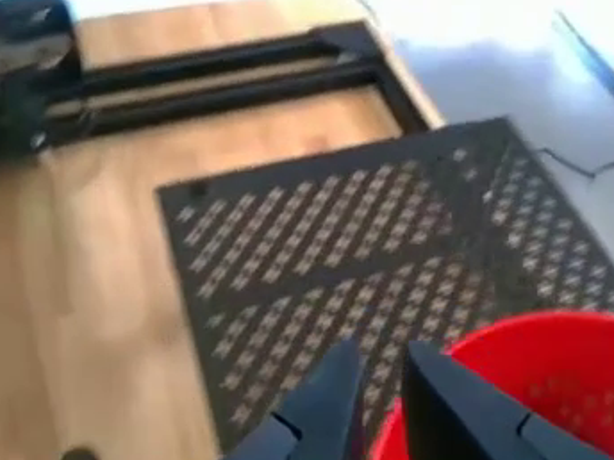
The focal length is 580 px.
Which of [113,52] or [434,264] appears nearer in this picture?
[434,264]

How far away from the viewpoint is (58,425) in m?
0.369

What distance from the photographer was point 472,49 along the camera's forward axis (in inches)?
83.37

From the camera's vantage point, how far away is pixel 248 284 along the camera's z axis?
28.4 cm

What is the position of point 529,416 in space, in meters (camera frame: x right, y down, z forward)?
(0.029, 0.024, 0.072)

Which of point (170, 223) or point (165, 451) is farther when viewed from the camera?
point (165, 451)

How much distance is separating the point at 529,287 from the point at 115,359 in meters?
0.275

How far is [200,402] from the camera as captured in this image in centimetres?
38.1

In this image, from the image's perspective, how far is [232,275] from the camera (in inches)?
11.28

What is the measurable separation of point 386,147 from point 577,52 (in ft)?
6.953

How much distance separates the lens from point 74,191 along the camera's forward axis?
0.489 m

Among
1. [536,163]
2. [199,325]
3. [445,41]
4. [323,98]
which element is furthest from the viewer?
[445,41]

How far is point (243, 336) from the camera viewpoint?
266 millimetres

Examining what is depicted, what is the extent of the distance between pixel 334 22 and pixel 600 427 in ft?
1.710

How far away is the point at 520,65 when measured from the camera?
2075 mm

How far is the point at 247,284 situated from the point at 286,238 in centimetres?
3.4

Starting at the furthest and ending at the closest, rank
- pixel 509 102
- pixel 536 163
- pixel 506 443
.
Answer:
pixel 509 102 → pixel 536 163 → pixel 506 443

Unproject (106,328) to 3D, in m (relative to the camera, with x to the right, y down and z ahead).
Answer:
(-0.141, 0.070, 0.412)

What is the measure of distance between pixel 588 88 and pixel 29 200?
200.4cm

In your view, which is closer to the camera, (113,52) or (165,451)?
(165,451)

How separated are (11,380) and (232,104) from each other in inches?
11.90

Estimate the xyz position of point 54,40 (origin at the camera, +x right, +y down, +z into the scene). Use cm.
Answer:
(-13.6, -10.2, 32.6)

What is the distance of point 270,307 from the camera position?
0.277 m
